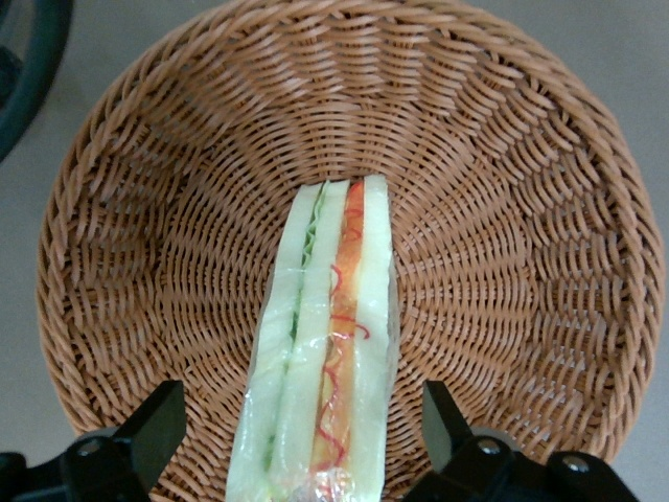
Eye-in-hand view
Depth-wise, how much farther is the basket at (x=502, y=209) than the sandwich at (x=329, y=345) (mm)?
approximately 73 mm
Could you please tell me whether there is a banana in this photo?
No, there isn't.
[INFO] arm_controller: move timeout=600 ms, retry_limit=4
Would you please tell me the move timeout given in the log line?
600 ms
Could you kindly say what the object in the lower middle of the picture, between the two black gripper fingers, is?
It looks like a sandwich in clear plastic wrapping.
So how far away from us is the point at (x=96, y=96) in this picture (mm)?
approximately 235 mm
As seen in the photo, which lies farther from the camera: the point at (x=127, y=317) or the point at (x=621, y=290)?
the point at (x=127, y=317)
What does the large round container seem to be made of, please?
It seems to be made of woven wicker or a similar material.
